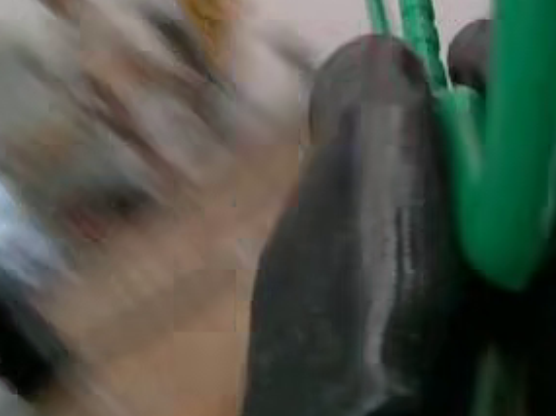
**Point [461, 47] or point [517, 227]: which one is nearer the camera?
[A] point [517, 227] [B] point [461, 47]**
[A]

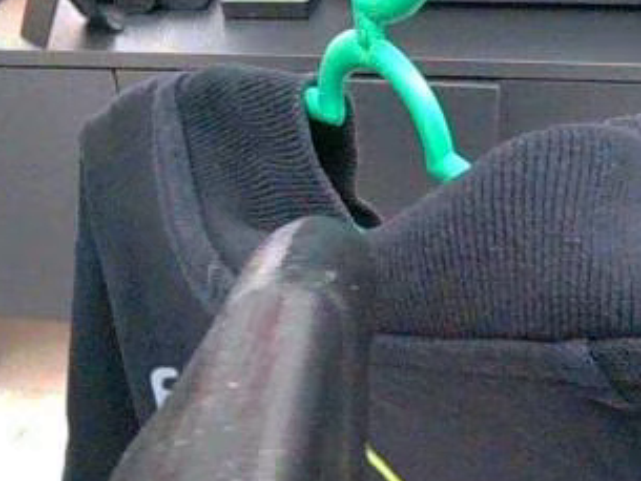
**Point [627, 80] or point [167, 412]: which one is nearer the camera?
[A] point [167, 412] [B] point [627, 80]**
[A]

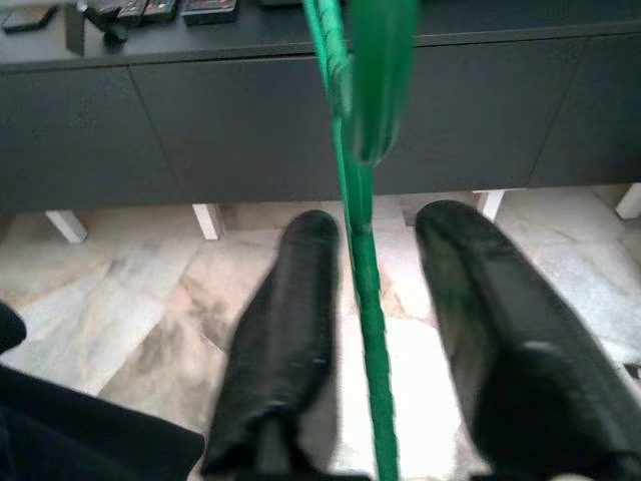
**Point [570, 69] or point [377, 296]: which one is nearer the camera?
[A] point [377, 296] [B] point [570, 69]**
[A]

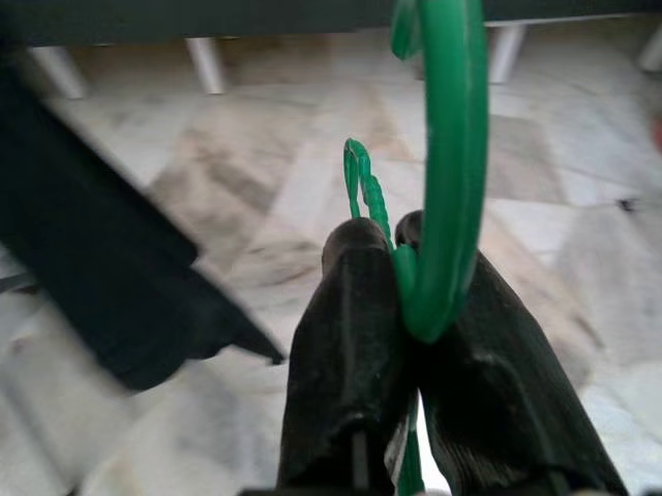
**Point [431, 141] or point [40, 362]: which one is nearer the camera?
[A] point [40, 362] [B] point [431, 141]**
[B]

